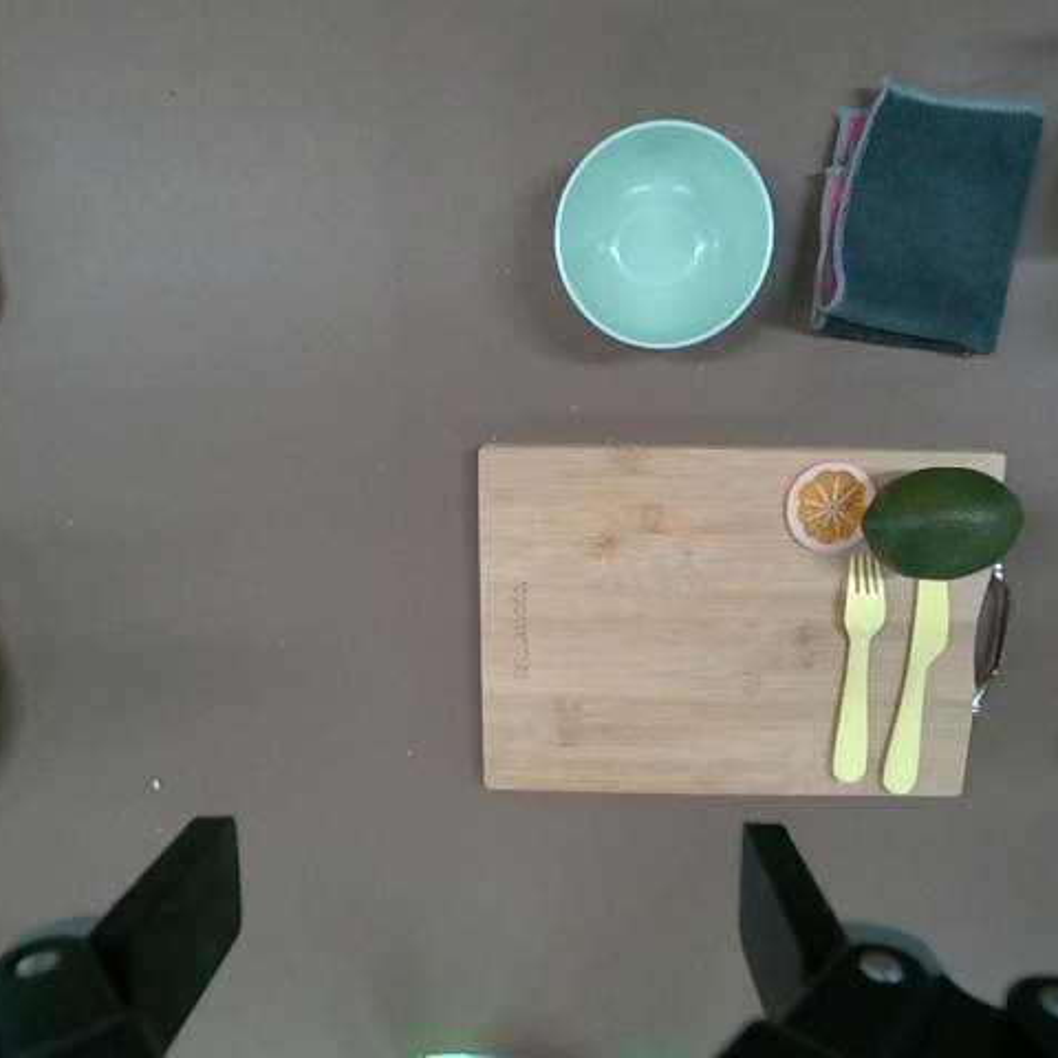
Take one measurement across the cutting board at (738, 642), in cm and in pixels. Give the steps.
Actual span ~ 23.7 cm
Opposite edges: (737, 792), (741, 450)
Span in the image = sqrt((741 - 737)**2 + (792 - 450)**2) = 342 px
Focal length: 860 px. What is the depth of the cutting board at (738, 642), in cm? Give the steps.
Distance from the camera = focal length * actual span / span in the image = 860 * 23.7 / 342 = 59.6 cm
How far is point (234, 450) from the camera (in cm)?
55.8
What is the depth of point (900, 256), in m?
0.494
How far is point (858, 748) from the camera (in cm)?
57.2
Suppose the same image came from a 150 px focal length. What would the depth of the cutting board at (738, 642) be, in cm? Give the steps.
Distance from the camera = focal length * actual span / span in the image = 150 * 23.7 / 342 = 10.4 cm
